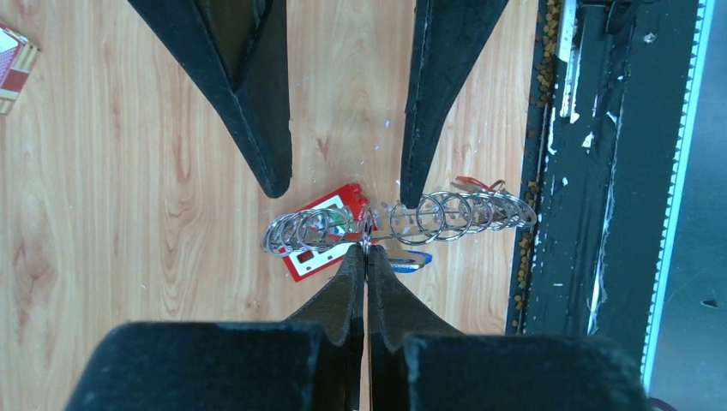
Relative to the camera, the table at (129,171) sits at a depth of 42 centimeters.
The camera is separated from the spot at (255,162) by 11 centimeters.
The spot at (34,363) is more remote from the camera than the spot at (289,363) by 42 centimeters.
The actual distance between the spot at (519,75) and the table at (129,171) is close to 43 centimeters.
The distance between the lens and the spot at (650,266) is 36 centimeters.
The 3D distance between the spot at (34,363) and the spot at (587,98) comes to 70 centimeters.
